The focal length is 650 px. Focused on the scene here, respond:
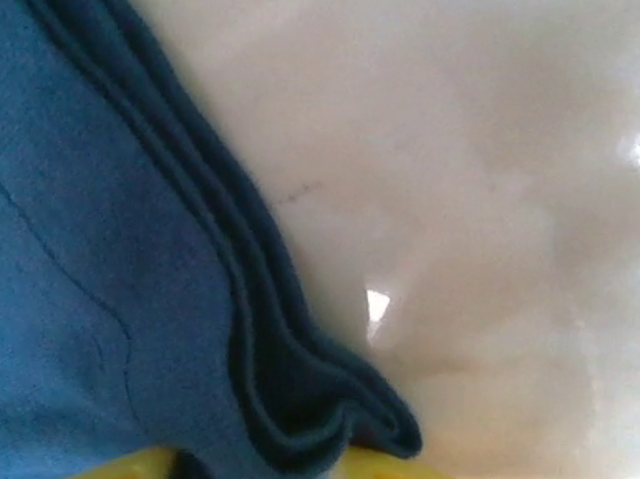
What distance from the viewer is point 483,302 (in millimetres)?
80

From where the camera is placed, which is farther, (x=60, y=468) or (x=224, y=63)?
(x=60, y=468)

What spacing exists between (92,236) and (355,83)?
37 mm

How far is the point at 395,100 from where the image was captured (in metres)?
0.070

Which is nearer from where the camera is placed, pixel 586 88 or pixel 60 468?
pixel 586 88

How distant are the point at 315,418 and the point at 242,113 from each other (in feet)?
0.134

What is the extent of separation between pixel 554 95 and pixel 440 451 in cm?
5.1

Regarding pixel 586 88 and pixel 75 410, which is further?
pixel 75 410

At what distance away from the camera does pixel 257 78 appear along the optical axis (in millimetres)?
71

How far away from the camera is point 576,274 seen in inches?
2.99

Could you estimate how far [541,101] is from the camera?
0.067 meters

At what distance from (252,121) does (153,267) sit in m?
0.022

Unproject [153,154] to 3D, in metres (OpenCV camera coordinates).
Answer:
(-0.019, -0.010, 0.074)

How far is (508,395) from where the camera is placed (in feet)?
0.282

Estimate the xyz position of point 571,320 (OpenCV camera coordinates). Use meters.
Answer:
(0.029, 0.009, 0.079)

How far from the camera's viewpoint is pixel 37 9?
6.7cm

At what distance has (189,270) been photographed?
0.079 metres

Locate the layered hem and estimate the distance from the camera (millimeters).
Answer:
(304, 391), 86 millimeters
